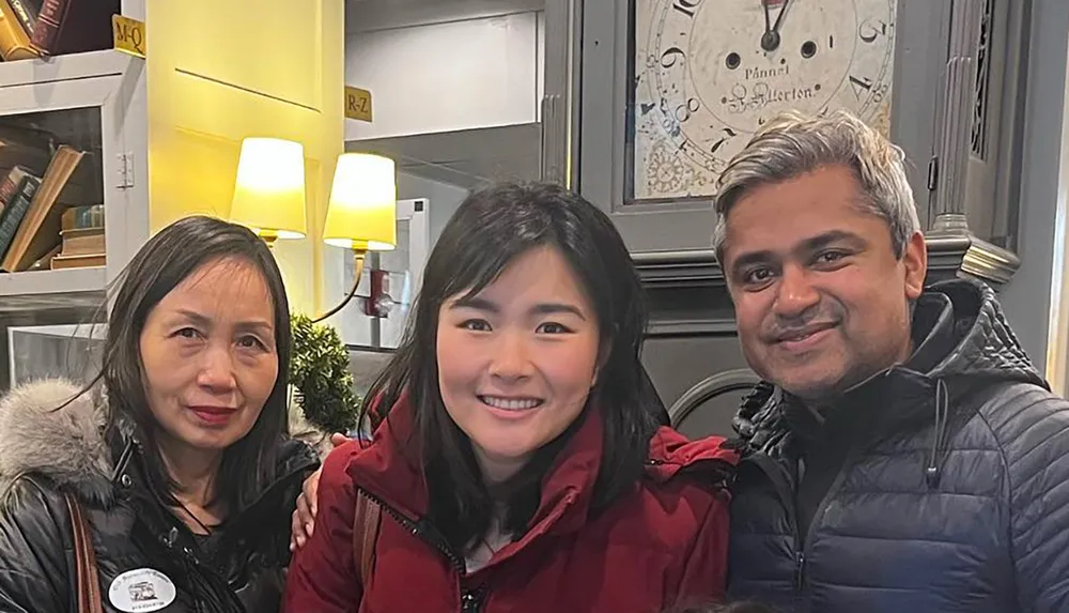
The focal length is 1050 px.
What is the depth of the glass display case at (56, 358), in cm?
269.1
